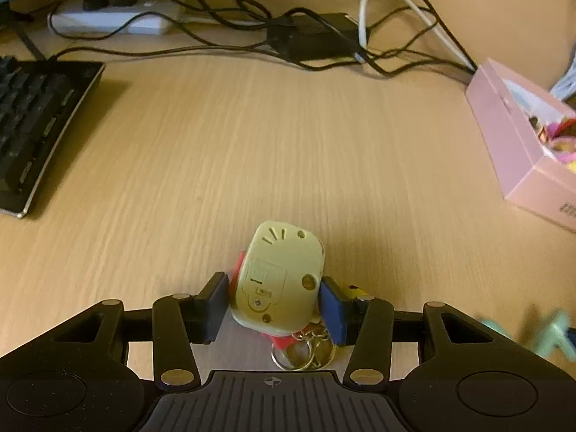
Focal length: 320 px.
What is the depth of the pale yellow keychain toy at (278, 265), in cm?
14.6
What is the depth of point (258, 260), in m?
0.140
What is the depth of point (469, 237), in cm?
22.0
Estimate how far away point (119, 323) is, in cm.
8.0
